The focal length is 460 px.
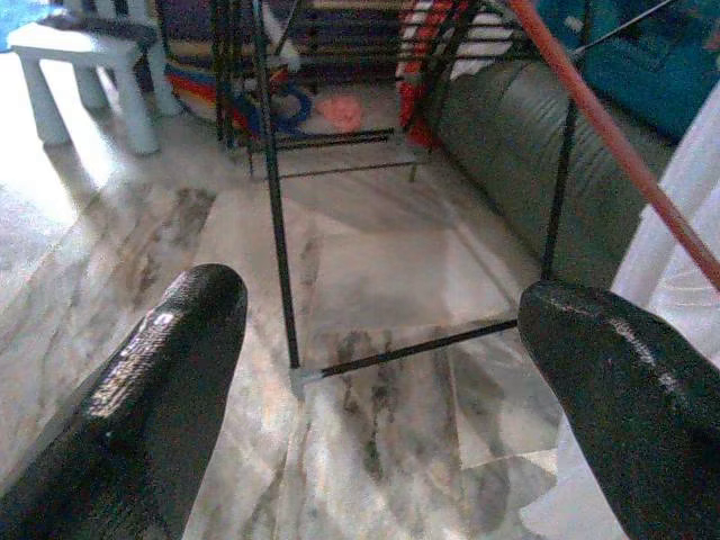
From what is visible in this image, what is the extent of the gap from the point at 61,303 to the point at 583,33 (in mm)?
1114

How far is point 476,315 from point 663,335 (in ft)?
3.253

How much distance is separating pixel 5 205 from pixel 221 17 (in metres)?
0.710

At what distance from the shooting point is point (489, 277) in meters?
1.122

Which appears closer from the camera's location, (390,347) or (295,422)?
(295,422)

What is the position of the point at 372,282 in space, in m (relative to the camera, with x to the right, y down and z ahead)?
(0.021, 0.032, 1.060)

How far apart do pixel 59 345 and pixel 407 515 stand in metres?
0.706

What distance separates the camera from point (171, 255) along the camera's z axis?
3.439 feet

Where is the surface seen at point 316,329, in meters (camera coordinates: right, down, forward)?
(-0.099, 0.125, 0.956)

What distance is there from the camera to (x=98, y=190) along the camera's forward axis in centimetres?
117.5

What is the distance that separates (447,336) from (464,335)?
5.1 centimetres

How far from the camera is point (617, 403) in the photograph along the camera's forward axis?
71mm

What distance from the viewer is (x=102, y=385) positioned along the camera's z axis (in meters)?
0.060

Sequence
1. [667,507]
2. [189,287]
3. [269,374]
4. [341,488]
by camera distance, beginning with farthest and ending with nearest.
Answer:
[269,374], [341,488], [189,287], [667,507]

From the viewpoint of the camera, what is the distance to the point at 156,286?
3.226ft

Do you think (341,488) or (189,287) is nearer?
(189,287)

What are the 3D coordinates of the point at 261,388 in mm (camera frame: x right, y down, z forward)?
(-190, 222, 849)

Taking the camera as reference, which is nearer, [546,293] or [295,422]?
[546,293]

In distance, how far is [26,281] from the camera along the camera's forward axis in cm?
95.5

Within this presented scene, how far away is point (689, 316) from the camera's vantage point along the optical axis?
369 millimetres

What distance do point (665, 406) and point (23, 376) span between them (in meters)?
1.010

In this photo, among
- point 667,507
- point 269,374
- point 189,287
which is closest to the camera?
point 667,507

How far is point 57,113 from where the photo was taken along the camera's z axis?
1250mm
